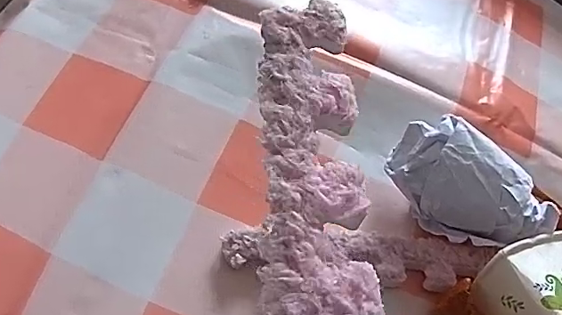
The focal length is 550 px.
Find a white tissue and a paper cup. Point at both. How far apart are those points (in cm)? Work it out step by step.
White tissue: at (462, 185), depth ≈ 27.1 cm
Paper cup: at (541, 289), depth ≈ 25.2 cm
Difference in the image plane ≈ 6.3 cm
Depth difference = 27.1 − 25.2 = 1.9 cm
Distance = √(difference in the image plane² + depth difference²) = √(6.3² + 1.9²) = 6.6 cm
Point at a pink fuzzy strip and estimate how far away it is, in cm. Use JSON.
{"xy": [319, 294], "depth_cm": 12.1}
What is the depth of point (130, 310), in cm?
24.7
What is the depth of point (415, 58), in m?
0.337
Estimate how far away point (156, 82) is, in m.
0.295
